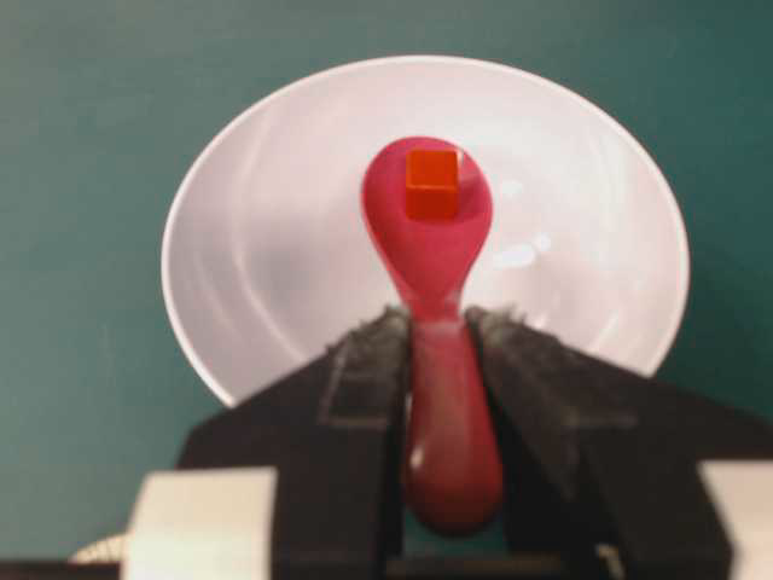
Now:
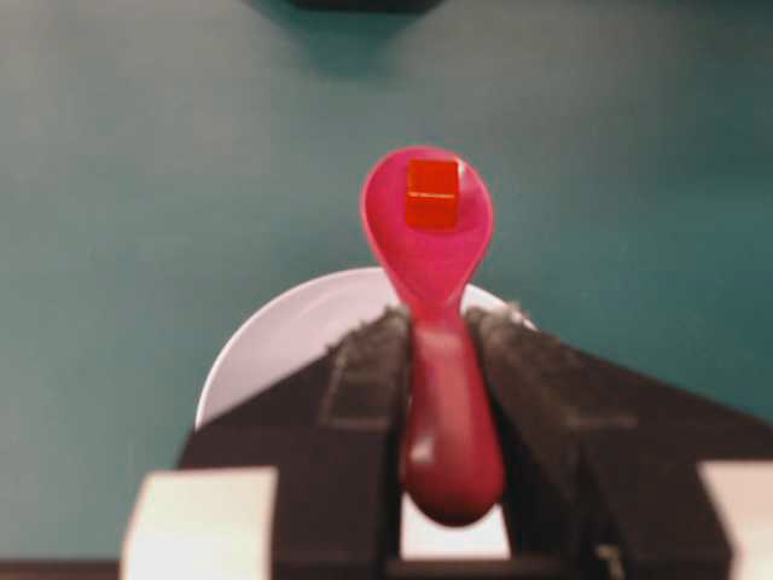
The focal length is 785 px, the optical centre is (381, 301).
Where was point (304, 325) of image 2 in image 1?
[298, 142]
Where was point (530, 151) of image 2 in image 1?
out of view
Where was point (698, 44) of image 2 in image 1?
out of view
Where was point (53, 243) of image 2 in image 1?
out of view
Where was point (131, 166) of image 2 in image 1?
[79, 22]
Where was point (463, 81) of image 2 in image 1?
out of view
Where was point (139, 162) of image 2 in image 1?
[89, 17]
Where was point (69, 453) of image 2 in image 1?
[34, 338]
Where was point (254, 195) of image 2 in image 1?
[227, 36]
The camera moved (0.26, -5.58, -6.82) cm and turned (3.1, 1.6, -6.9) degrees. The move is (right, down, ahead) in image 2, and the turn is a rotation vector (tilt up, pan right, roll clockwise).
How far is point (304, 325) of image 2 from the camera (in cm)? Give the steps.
In image 1: (298, 142)
Lens distortion: small
Corrected for the turn = (298, 142) rotated by (-3.1, -1.6, 6.9) degrees = (294, 175)
Parallax in y = 175 - 325 = -150 px
Pixels from centre = 175 - 301 = -126 px
Depth = (focal length * move down - pixels from centre * move ahead) / parallax = (785 * (-5.58) - (-126) * (-6.82)) / (-150) = (-4380.3 - 859.32) / (-150) = -5239.62 / (-150) = 34.9 cm
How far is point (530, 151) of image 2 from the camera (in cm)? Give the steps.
In image 1: out of view, so can't triangulate
Estimated depth ≈ 49.6 cm
